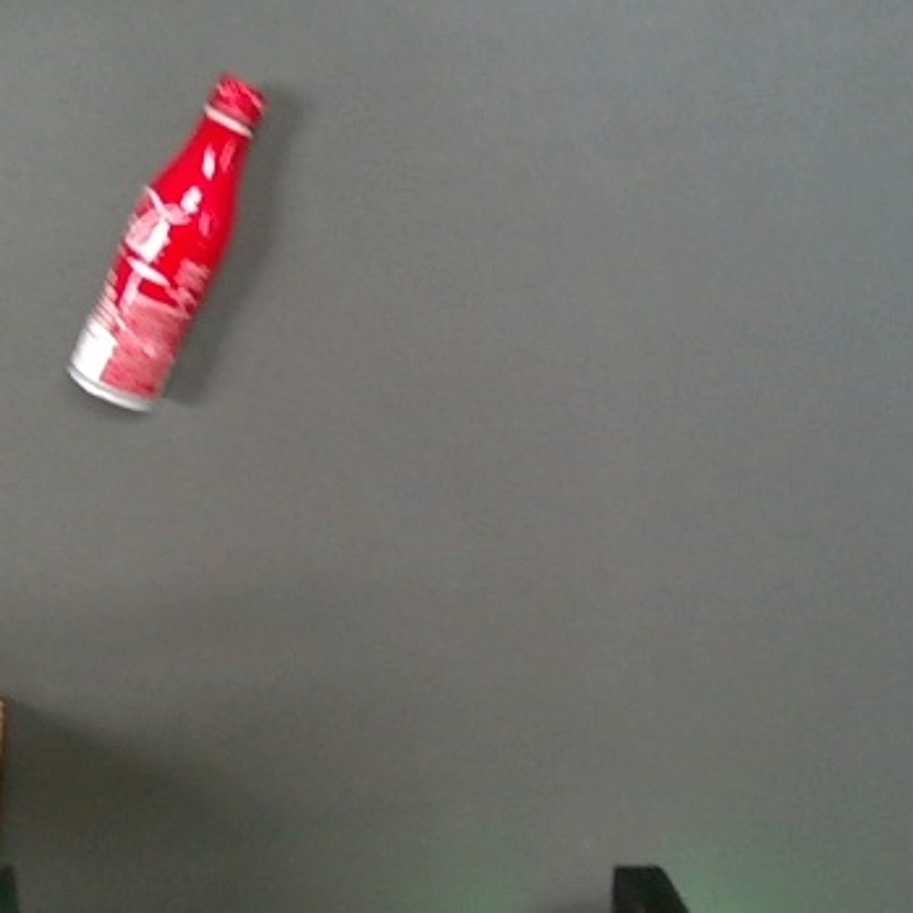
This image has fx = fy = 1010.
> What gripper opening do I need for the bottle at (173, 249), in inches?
2.0 inches
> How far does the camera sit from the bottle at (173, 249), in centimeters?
54.0 centimeters
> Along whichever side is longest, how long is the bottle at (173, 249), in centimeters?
18.6 centimeters
